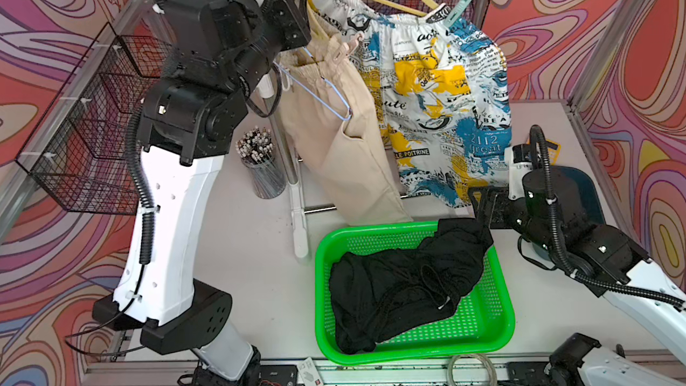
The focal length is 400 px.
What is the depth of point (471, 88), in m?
0.674
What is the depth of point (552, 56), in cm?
114.3
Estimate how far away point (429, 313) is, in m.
0.802
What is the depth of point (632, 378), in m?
0.571
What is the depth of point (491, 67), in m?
0.632
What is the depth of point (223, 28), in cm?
37.3
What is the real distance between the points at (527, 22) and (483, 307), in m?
0.725
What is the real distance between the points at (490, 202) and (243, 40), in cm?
46.4
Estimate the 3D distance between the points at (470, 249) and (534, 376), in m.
0.259
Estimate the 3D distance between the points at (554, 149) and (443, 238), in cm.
48.1
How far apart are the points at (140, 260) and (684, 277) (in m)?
1.019
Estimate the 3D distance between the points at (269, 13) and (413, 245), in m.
0.606
